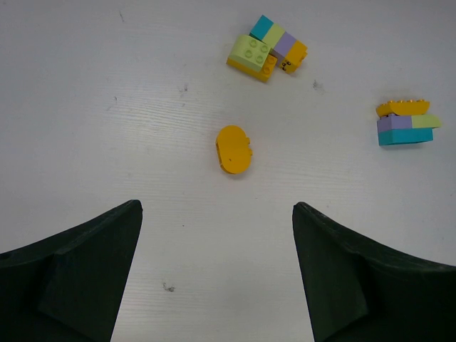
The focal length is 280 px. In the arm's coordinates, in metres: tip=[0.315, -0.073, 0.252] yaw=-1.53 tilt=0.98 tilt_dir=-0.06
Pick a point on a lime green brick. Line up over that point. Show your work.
Lime green brick: pixel (249, 51)
Spot straight below the gripper: (195, 202)
Error right in the picture ≈ 0.065 m
Error up in the picture ≈ 0.195 m
Picture right, in the arm's axes = (cos(yaw), sin(yaw)) = (cos(-1.53), sin(-1.53)) = (0.041, -0.999)
Picture up, in the arm's axes = (-sin(yaw), cos(yaw)) = (0.999, 0.041)
Move = error right × picture right + error up × picture up = 0.065 × (0.041, -0.999) + 0.195 × (0.999, 0.041) = (0.197, -0.057) m
New position = tip + move = (0.315, -0.073) + (0.197, -0.057) = (0.512, -0.130) m
Length of the move = √(0.197² + (-0.057)²) = 0.205 m
Already lined up (within 0.02 m)? 0.205 ≥ 0.02, so no
